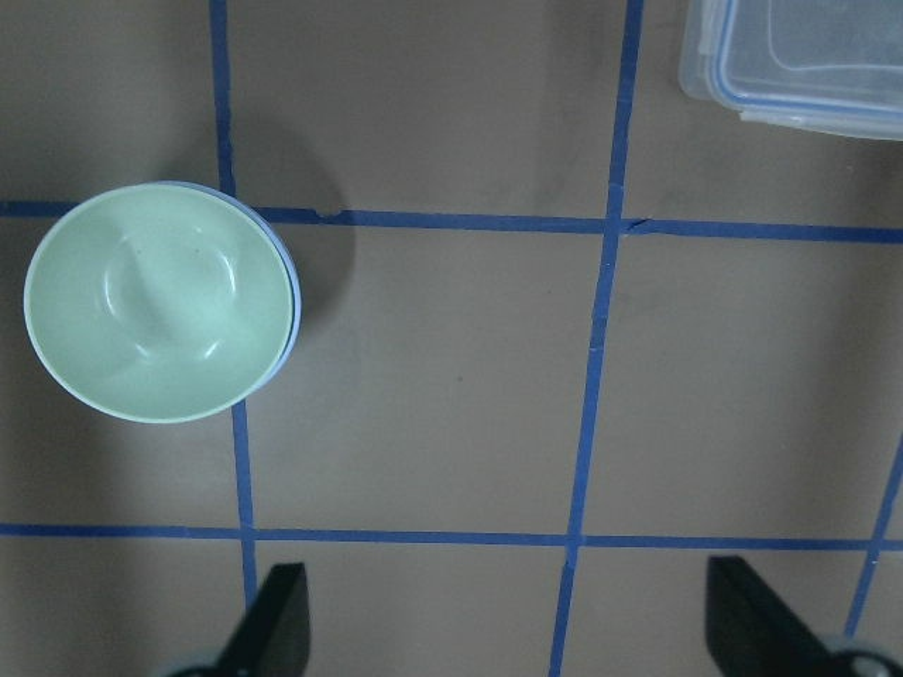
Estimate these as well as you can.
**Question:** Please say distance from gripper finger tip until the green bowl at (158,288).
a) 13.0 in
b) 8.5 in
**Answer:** a) 13.0 in

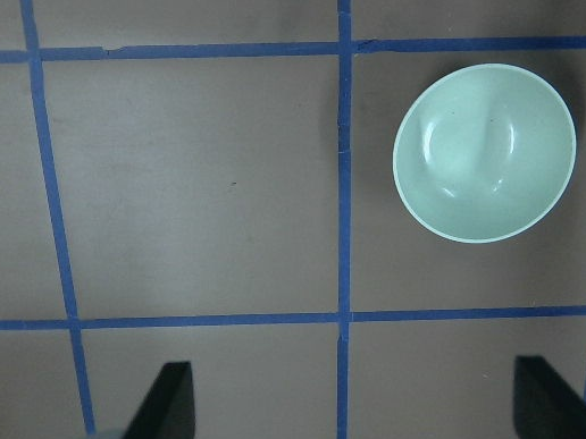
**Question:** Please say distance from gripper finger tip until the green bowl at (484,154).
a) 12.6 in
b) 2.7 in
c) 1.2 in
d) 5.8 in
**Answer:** a) 12.6 in

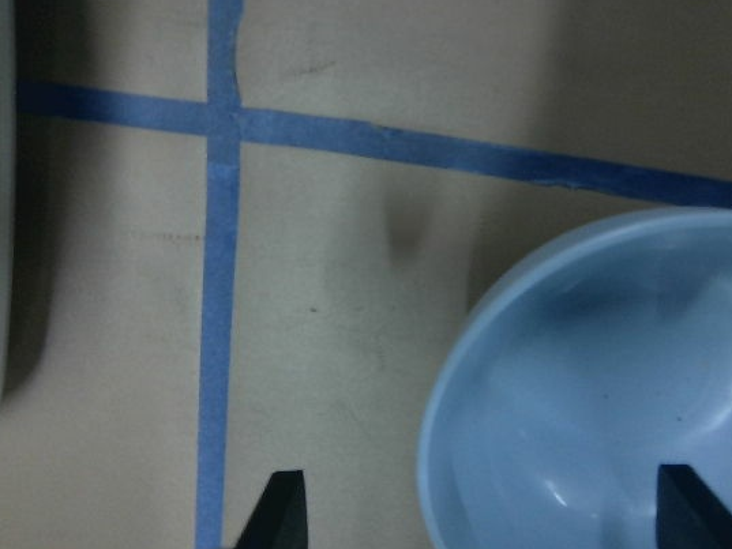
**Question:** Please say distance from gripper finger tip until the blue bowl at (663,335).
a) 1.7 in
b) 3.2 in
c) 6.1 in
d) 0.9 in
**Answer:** b) 3.2 in

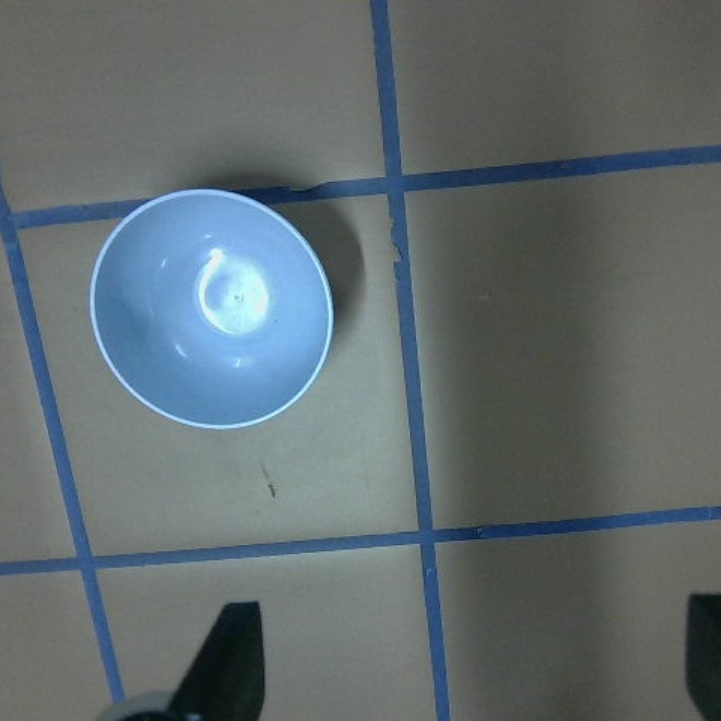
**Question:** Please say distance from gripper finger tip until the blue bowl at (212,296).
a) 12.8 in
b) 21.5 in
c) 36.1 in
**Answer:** a) 12.8 in

